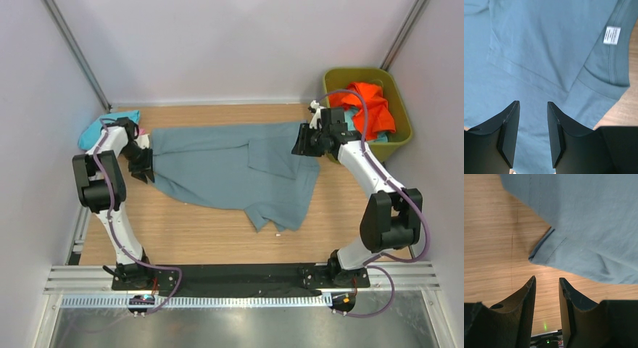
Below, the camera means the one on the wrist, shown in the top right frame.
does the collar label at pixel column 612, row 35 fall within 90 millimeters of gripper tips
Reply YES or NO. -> NO
